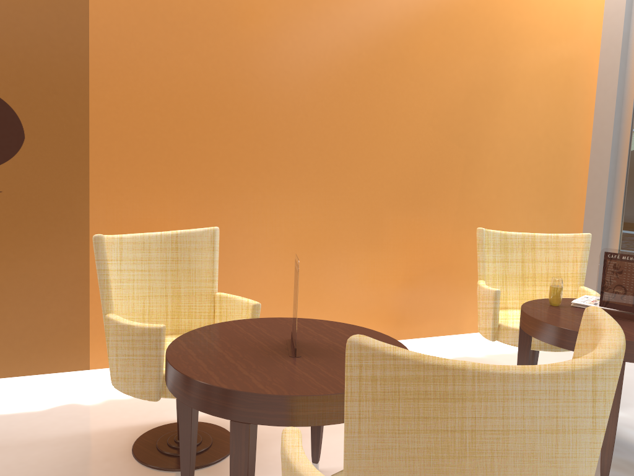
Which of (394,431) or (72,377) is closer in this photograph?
(394,431)

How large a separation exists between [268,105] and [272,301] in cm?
129

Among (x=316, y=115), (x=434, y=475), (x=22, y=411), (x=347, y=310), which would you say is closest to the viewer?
(x=434, y=475)

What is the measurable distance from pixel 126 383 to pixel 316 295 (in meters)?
1.74

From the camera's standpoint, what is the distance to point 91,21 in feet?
10.0

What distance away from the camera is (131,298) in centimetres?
266

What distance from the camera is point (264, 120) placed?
11.6 ft

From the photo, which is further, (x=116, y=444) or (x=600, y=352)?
(x=116, y=444)

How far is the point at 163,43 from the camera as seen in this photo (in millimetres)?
3230

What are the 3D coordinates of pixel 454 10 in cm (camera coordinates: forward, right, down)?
(402, 100, -167)

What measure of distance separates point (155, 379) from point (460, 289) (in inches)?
109

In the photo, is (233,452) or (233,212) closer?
(233,452)

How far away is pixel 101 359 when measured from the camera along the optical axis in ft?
10.8

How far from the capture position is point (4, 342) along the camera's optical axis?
10.1ft

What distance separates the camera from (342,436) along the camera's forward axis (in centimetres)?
278

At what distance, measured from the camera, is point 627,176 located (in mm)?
4538

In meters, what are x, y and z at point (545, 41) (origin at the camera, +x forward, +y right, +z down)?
(4.41, 1.84, -1.58)

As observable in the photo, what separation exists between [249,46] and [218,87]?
0.33 m

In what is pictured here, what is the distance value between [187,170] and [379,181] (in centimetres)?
137

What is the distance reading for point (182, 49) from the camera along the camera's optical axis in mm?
3279

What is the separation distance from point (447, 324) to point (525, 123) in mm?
1732

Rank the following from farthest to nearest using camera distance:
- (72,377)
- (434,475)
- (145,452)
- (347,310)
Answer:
(347,310) → (72,377) → (145,452) → (434,475)

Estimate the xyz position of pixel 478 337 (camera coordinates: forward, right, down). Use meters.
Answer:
(4.63, 1.36, 0.84)
